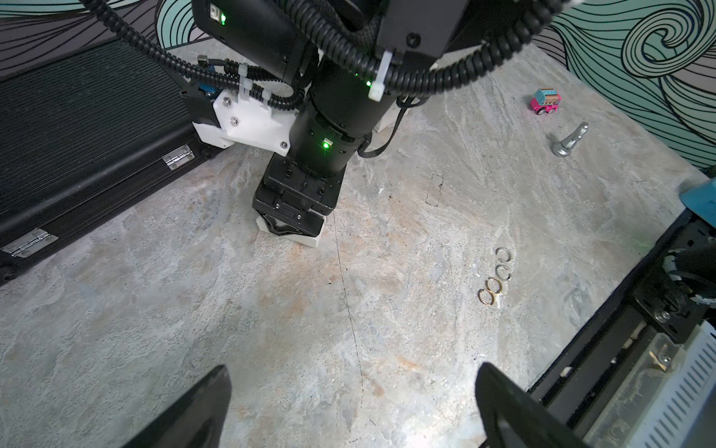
[INFO] depth order point (212, 416) vs point (241, 127) - farther: point (241, 127)
[INFO] point (509, 396) or point (74, 326) farther away: point (74, 326)
[INFO] point (456, 351) depth (mm): 289
[INFO] depth of point (643, 238) (mm): 380
[INFO] point (199, 395) depth (from camera) (mm): 75
[INFO] direct distance point (509, 396)–point (241, 127) (mm): 231
